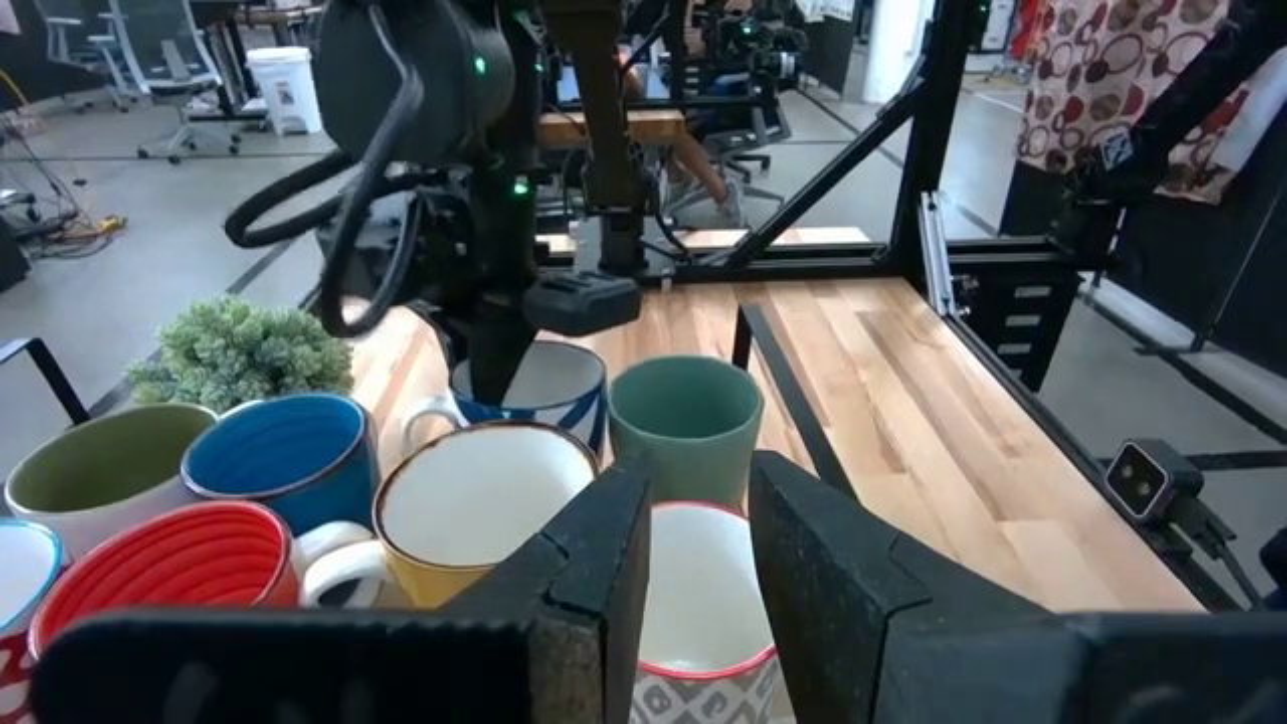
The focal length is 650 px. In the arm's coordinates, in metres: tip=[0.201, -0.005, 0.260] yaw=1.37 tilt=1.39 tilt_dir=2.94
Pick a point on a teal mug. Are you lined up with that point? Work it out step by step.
Teal mug: pixel (686, 401)
Going straight down, the gripper lands: below the image
Offset right in the image: about 0.010 m
Offset up in the image: about 0.256 m
Image right, in the arm's axes = (cos(yaw), sin(yaw)) = (cos(1.37), sin(1.37)) = (0.199, 0.980)
Image up, in the arm's axes = (-sin(yaw), cos(yaw)) = (-0.980, 0.199)
Move = offset right * image right + offset up * image up = 0.010 * (0.199, 0.980) + 0.256 * (-0.980, 0.199) = (-0.249, 0.061) m
Goal = tip + move = (0.201, -0.005) + (-0.249, 0.061) = (-0.048, 0.056) m
Length of the move = sqrt((-0.249)^2 + 0.061^2) = 0.256 m
Lined up (within 0.02 m)? 0.256 >= 0.02, so no
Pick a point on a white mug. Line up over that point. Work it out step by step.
White mug: pixel (489, 481)
Going straight down, the gripper lands: below the image
Offset right in the image: about -0.089 m
Offset up in the image: about 0.155 m
Image right, in the arm's axes = (cos(yaw), sin(yaw)) = (cos(1.37), sin(1.37)) = (0.199, 0.980)
Image up, in the arm's axes = (-sin(yaw), cos(yaw)) = (-0.980, 0.199)
Move = offset right * image right + offset up * image up = -0.089 * (0.199, 0.980) + 0.155 * (-0.980, 0.199) = (-0.170, -0.056) m
Goal = tip + move = (0.201, -0.005) + (-0.170, -0.056) = (0.031, -0.061) m
Length of the move = sqrt((-0.170)^2 + (-0.056)^2) = 0.179 m
Lined up before the move (within 0.02 m)? 0.179 >= 0.02, so no
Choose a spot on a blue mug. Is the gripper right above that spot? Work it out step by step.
Blue mug: pixel (284, 455)
Going straight down, the gripper lands: below the image
Offset right in the image: about -0.222 m
Offset up in the image: about 0.209 m
Image right, in the arm's axes = (cos(yaw), sin(yaw)) = (cos(1.37), sin(1.37)) = (0.199, 0.980)
Image up, in the arm's axes = (-sin(yaw), cos(yaw)) = (-0.980, 0.199)
Move = offset right * image right + offset up * image up = -0.222 * (0.199, 0.980) + 0.209 * (-0.980, 0.199) = (-0.249, -0.176) m
Goal = tip + move = (0.201, -0.005) + (-0.249, -0.176) = (-0.048, -0.181) m
Length of the move = sqrt((-0.249)^2 + (-0.176)^2) = 0.305 m
Lined up (within 0.02 m)? 0.305 >= 0.02, so no
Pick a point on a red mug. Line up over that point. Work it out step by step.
Red mug: pixel (212, 554)
Going straight down, the gripper lands: below the image
Offset right in the image: about -0.215 m
Offset up in the image: about 0.128 m
Image right, in the arm's axes = (cos(yaw), sin(yaw)) = (cos(1.37), sin(1.37)) = (0.199, 0.980)
Image up, in the arm's axes = (-sin(yaw), cos(yaw)) = (-0.980, 0.199)
Move = offset right * image right + offset up * image up = -0.215 * (0.199, 0.980) + 0.128 * (-0.980, 0.199) = (-0.168, -0.185) m
Goal = tip + move = (0.201, -0.005) + (-0.168, -0.185) = (0.033, -0.190) m
Length of the move = sqrt((-0.168)^2 + (-0.185)^2) = 0.250 m
Lined up before the move (within 0.02 m)? 0.250 >= 0.02, so no
